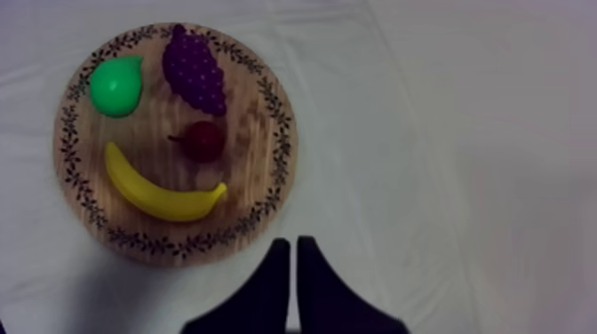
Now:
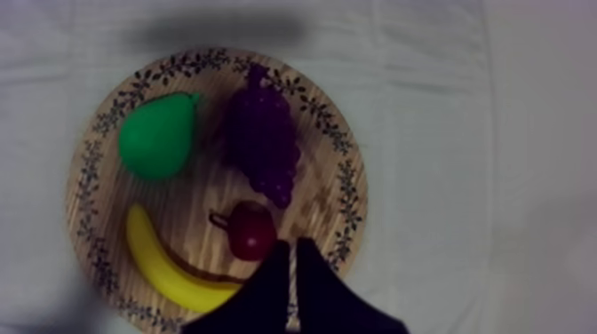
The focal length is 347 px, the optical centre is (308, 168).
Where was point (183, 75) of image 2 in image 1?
[126, 47]
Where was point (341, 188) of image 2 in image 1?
[265, 99]
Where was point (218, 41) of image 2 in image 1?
[147, 22]
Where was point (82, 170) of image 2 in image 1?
[63, 129]
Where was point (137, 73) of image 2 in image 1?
[93, 53]
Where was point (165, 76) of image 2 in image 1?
[114, 51]
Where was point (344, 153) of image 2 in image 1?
[259, 73]
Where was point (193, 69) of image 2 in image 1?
[132, 42]
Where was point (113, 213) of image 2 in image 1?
[92, 157]
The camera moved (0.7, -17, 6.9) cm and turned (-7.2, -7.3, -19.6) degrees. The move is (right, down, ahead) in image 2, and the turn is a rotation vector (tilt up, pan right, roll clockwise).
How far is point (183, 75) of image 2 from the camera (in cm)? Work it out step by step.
Match in image 1: (126, 47)
Lens distortion: too large to triangulate
Estimated depth ≈ 29.8 cm
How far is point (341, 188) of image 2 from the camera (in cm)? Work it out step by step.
Match in image 1: (265, 99)
Lens distortion: small
Without the rotation = (265, 99) rotated by (7.2, 7.3, 19.6) degrees = (342, 50)
Disparity in y = 50 − 188 = -138 px
Pixels from centre = 50 − 168 = -118 px
Depth = (focal length × move down − pixels from centre × move ahead) / disparity = (347 × (-17) − (-118) × 6.9) / (-138) = (-5899 − (-814.2)) / (-138) = -5084.8 / (-138) = 36.8 cm
